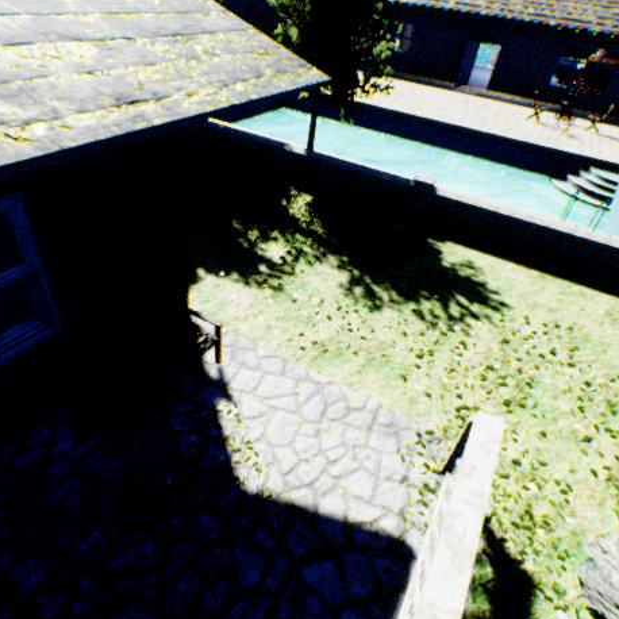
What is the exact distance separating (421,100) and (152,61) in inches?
830

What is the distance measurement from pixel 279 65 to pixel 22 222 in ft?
9.49

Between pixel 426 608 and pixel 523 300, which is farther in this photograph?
pixel 523 300

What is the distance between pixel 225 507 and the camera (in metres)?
4.38

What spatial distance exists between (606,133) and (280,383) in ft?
73.0

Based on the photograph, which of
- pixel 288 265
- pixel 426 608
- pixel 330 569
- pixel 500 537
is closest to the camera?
pixel 426 608

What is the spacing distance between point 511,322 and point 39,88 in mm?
7384

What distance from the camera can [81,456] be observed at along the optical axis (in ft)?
15.1

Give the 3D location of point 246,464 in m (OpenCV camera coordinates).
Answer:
(-0.71, 1.75, 4.80)

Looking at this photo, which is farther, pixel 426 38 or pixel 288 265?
pixel 426 38

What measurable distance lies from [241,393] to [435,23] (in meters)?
27.6

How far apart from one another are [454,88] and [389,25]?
18022mm

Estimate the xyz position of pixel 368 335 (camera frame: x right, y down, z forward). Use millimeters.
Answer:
(920, 434, 6875)

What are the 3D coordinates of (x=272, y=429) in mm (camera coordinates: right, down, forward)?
(-461, 1472, 5227)

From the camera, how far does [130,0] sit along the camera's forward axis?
402cm

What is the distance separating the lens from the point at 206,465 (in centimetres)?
473

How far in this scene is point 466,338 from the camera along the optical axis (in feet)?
23.4

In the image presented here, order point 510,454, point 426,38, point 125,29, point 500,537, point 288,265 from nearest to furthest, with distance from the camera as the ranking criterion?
point 125,29 → point 500,537 → point 510,454 → point 288,265 → point 426,38

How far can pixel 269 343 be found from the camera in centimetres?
644

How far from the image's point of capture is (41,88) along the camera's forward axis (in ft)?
8.51

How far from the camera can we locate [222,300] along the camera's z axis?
7.12m

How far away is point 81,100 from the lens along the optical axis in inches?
105

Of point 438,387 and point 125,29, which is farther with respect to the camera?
point 438,387
